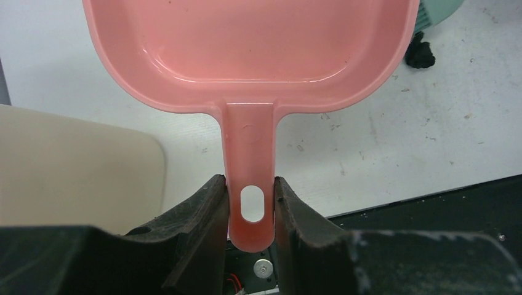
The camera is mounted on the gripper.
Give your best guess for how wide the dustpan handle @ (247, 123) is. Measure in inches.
Somewhere near 0.9 in.
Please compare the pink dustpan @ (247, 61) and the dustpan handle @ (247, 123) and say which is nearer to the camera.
Closer: the dustpan handle
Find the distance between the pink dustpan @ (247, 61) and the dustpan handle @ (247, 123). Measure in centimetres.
My estimate is 4.1 cm.
